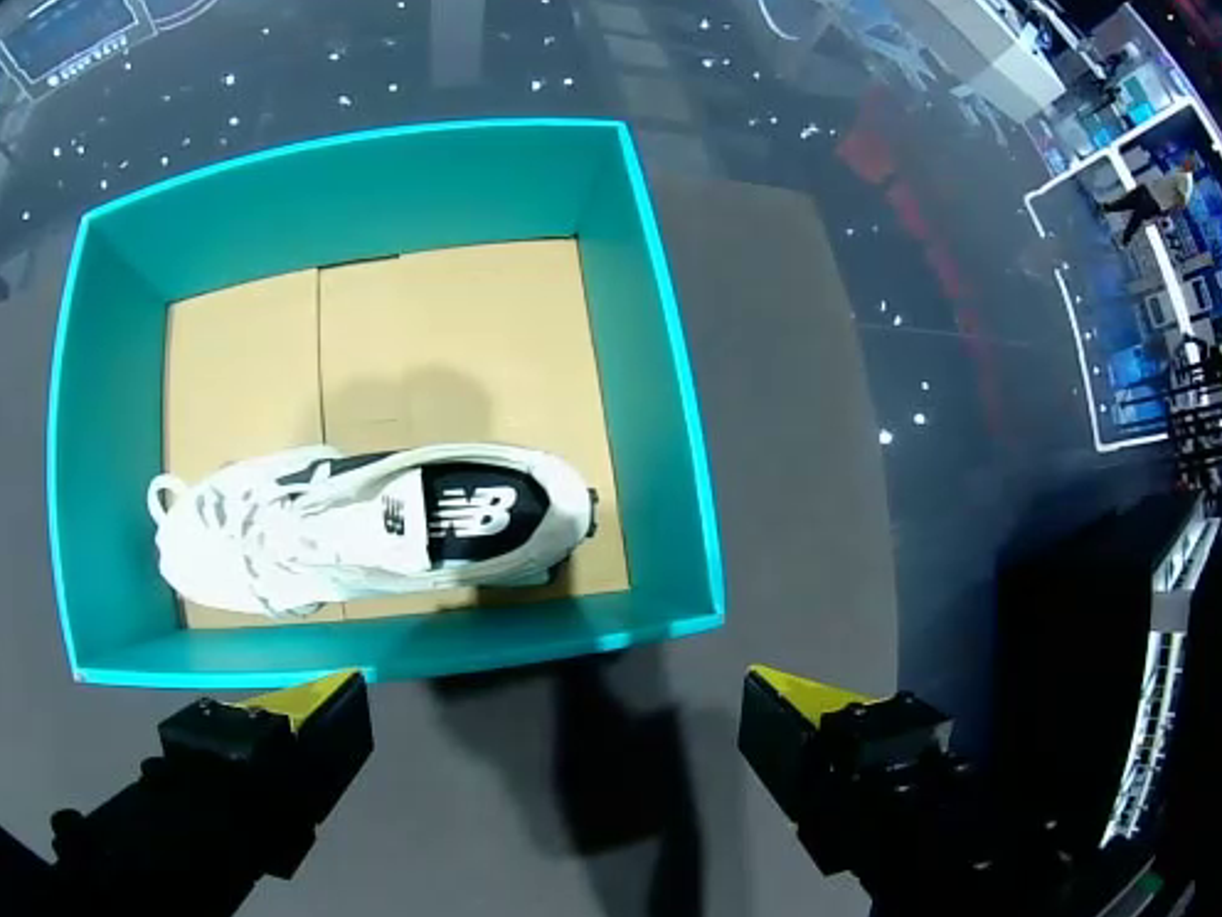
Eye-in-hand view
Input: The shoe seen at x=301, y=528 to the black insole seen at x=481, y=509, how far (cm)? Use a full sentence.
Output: Going straight from the shoe seen at x=301, y=528 to the black insole seen at x=481, y=509 covers 10.8 centimeters.
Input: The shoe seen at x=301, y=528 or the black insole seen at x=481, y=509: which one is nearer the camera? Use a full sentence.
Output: When the shoe seen at x=301, y=528 and the black insole seen at x=481, y=509 are compared by distance to the camera, the closer is the shoe.
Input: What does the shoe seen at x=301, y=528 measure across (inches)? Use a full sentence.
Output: Width-wise, the shoe seen at x=301, y=528 comes in at 2.9 inches.
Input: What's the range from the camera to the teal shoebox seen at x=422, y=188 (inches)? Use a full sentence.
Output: Relative to the camera, the teal shoebox seen at x=422, y=188 sits at a depth of 11.8 inches.
